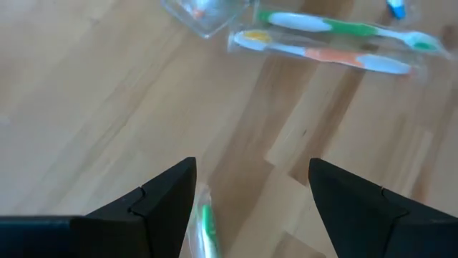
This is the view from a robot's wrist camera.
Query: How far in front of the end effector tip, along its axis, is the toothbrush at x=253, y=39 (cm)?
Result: Roughly 13.0 cm.
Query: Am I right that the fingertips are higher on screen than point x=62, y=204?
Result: Yes.
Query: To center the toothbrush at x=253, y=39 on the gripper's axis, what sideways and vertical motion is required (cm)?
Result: The gripper should go 1.0 cm to the right and 6.2 cm up.
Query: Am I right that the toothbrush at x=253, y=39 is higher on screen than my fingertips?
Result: Yes.
